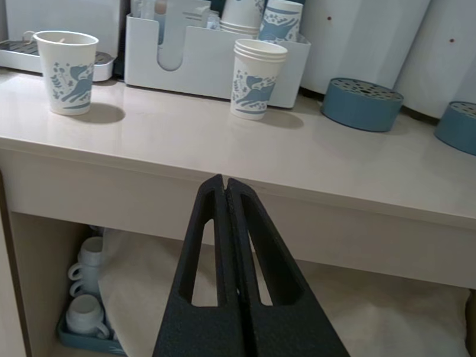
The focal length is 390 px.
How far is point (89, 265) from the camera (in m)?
0.77
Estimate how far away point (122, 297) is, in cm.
72.0
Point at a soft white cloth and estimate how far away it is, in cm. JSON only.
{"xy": [395, 315], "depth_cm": 68.4}
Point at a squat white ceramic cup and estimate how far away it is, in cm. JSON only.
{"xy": [258, 55], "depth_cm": 52.7}
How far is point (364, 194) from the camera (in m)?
0.43
